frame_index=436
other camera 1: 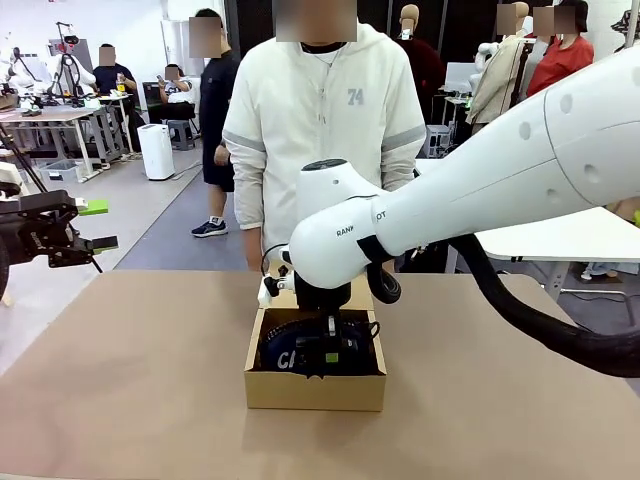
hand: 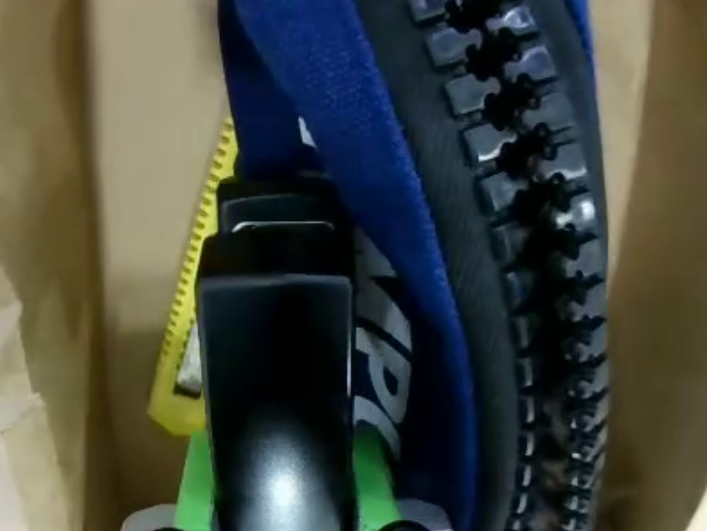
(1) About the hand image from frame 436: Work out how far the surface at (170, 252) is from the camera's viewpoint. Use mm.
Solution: 208
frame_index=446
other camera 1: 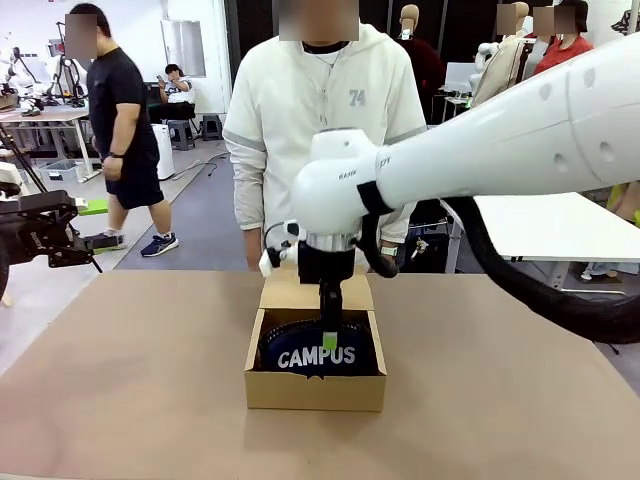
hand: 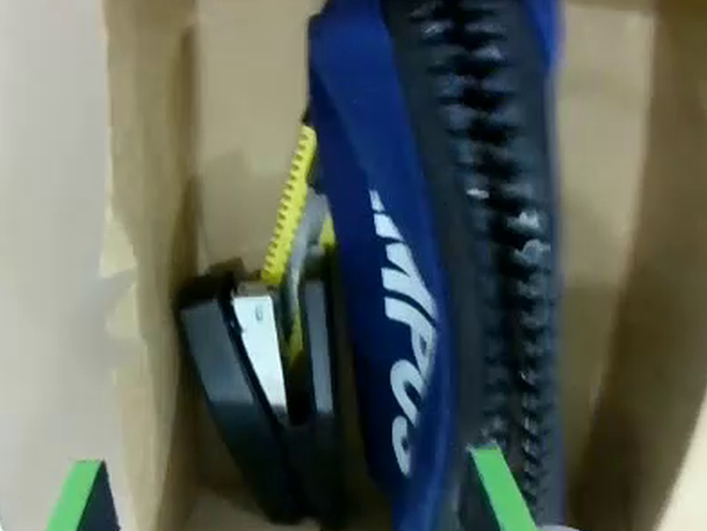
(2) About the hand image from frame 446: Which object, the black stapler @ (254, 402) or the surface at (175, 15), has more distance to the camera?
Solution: black stapler @ (254, 402)
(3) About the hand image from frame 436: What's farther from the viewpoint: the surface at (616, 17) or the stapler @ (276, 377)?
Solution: surface at (616, 17)
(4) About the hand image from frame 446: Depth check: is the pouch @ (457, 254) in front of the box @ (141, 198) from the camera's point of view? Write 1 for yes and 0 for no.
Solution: 1
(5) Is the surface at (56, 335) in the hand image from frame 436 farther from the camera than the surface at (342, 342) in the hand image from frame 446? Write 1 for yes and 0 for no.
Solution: 0
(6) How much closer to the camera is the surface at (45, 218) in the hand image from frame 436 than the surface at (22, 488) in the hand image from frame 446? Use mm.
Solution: 151
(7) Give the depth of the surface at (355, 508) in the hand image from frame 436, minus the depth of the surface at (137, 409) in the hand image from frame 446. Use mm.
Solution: -82
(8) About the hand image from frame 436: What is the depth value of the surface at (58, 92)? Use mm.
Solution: 157
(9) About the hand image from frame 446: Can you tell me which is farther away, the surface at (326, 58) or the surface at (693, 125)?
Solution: surface at (693, 125)
